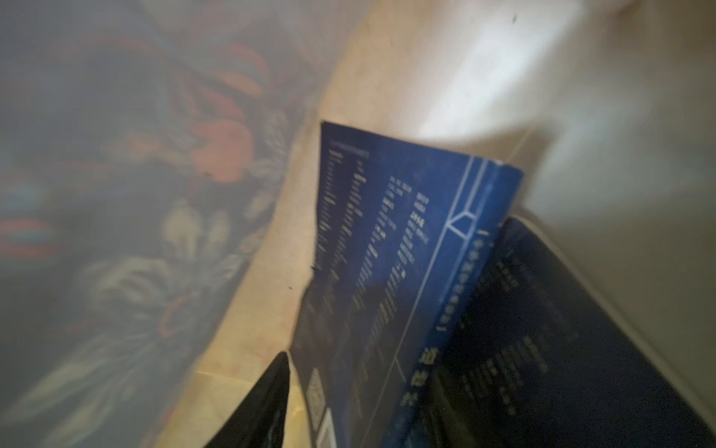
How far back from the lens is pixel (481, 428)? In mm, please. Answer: In this image, the depth of pixel (481, 428) is roughly 62mm.
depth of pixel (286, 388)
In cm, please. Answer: Pixel (286, 388) is at a depth of 9.1cm.
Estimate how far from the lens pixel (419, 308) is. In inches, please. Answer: Relative to the camera, pixel (419, 308) sits at a depth of 3.3in.
